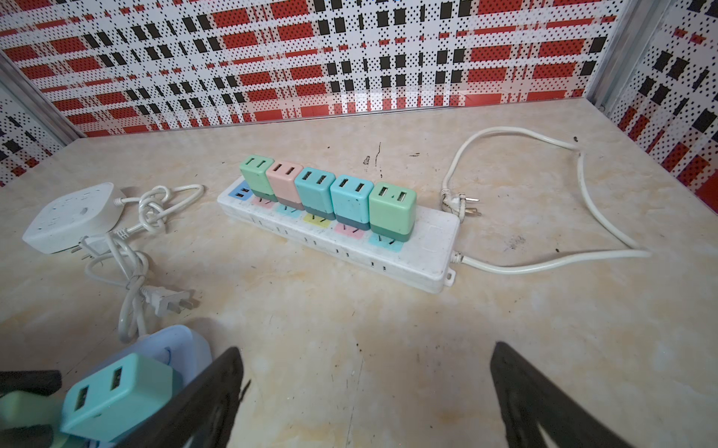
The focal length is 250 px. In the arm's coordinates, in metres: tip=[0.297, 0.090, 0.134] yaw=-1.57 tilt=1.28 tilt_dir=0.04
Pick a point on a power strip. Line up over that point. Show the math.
Power strip: at (415, 262)
Spot straight below the gripper: (383, 431)
Offset right in the picture ~ 0.038 m
Offset up in the picture ~ 0.111 m
Picture right, in the arm's axes = (cos(yaw), sin(yaw)) = (cos(-1.57), sin(-1.57)) = (0.001, -1.000)
Picture up, in the arm's axes = (-sin(yaw), cos(yaw)) = (1.000, 0.001)
Move = offset right * picture right + offset up * picture up = 0.038 * (0.001, -1.000) + 0.111 * (1.000, 0.001) = (0.111, -0.038) m
Goal = tip + move = (0.297, 0.090) + (0.111, -0.038) = (0.408, 0.052) m
Length of the move = sqrt(0.111**2 + (-0.038)**2) = 0.117 m
Lined up to begin with (within 0.02 m)? 0.117 >= 0.02, so no
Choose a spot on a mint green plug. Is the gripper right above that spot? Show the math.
Mint green plug: at (392, 201)
Spot straight below the gripper: (383, 431)
Offset right in the picture ~ 0.021 m
Offset up in the picture ~ 0.138 m
Picture right, in the arm's axes = (cos(yaw), sin(yaw)) = (cos(-1.57), sin(-1.57)) = (0.001, -1.000)
Picture up, in the arm's axes = (-sin(yaw), cos(yaw)) = (1.000, 0.001)
Move = offset right * picture right + offset up * picture up = 0.021 * (0.001, -1.000) + 0.138 * (1.000, 0.001) = (0.138, -0.021) m
Goal = tip + move = (0.297, 0.090) + (0.138, -0.021) = (0.435, 0.069) m
Length of the move = sqrt(0.138**2 + (-0.021)**2) = 0.140 m
Lined up (within 0.02 m)? 0.140 >= 0.02, so no
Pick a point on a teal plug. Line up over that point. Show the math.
Teal plug: at (110, 402)
Spot straight below the gripper: (383, 431)
Offset right in the picture ~ -0.151 m
Offset up in the picture ~ 0.001 m
Picture right, in the arm's axes = (cos(yaw), sin(yaw)) = (cos(-1.57), sin(-1.57)) = (0.001, -1.000)
Picture up, in the arm's axes = (-sin(yaw), cos(yaw)) = (1.000, 0.001)
Move = offset right * picture right + offset up * picture up = -0.151 * (0.001, -1.000) + 0.001 * (1.000, 0.001) = (0.001, 0.151) m
Goal = tip + move = (0.297, 0.090) + (0.001, 0.151) = (0.298, 0.241) m
Length of the move = sqrt(0.001**2 + 0.151**2) = 0.151 m
Lined up to begin with (within 0.02 m)? 0.151 >= 0.02, so no
